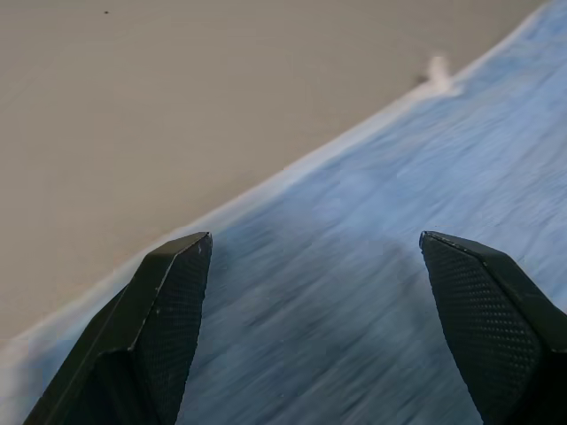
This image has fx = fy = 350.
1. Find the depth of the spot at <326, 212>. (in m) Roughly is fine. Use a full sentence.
The z-distance from the camera to the spot at <326, 212> is 0.12 metres.
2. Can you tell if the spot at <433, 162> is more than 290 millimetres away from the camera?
no
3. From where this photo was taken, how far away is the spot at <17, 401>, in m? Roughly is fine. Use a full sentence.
The spot at <17, 401> appears at a camera distance of 0.08 metres.
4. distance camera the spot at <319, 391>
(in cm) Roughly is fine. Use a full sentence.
The z-distance from the camera to the spot at <319, 391> is 9 centimetres.
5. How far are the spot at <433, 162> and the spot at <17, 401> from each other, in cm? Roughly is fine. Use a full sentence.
Measured point to point, the spot at <433, 162> and the spot at <17, 401> are 15 centimetres apart.
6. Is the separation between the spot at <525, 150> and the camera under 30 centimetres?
yes
